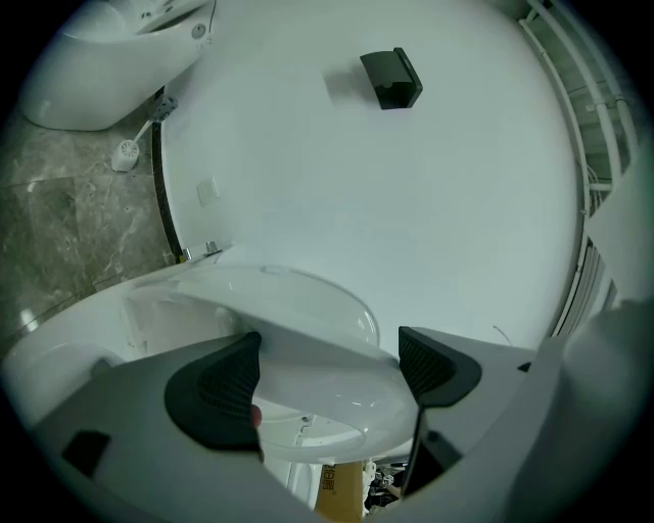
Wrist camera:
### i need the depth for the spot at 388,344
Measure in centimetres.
58.6

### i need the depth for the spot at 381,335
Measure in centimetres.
57.3

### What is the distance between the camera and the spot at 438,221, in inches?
16.8

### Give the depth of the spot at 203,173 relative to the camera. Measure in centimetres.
43.6

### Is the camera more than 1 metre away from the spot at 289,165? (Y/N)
N.

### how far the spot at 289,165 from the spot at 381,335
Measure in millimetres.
695

